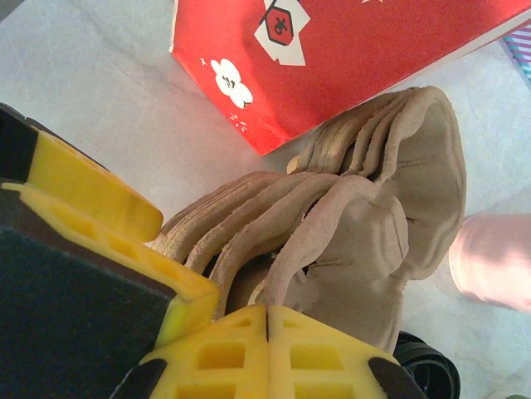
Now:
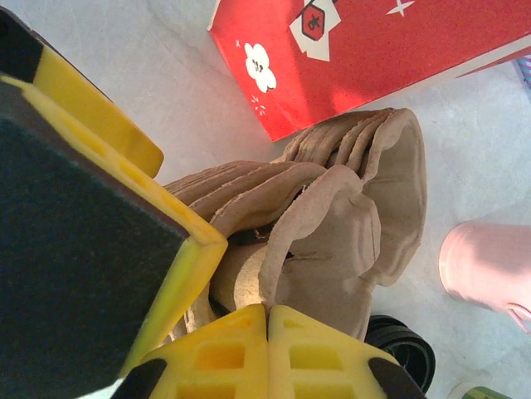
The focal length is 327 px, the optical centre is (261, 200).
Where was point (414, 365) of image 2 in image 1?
[436, 385]
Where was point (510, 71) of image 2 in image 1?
[498, 51]
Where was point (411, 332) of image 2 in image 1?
[429, 349]
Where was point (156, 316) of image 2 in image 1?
moved
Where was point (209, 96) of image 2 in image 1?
[174, 116]
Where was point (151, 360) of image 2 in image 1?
on the gripper
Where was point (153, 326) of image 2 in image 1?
moved
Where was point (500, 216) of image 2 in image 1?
[509, 204]
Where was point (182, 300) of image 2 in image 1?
moved
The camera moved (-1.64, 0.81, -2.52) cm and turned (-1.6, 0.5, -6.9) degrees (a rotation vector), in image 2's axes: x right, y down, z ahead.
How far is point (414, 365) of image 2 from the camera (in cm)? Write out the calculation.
Match in image 1: (436, 385)
Lens distortion: small
Corrected for the turn = (436, 385) rotated by (1.6, -0.5, 6.9) degrees = (407, 391)
Shift in y = 391 - 365 = 26 px
Pixels from centre = 391 - 200 = 191 px
Depth = (focal length · move down - pixels from centre · move ahead) / shift = (327 · 0.81 - 191 · (-2.52)) / 26 = (264.87 - (-481.32)) / 26 = 746.19 / 26 = 28.7 cm
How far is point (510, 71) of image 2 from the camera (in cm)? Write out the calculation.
Match in image 1: (498, 51)
Lens distortion: small
Corrected for the turn = (498, 51) rotated by (1.6, -0.5, 6.9) degrees = (513, 71)
Shift in x = 513 - 510 = 3 px, too small to triangulate
Depth ≈ 39.2 cm
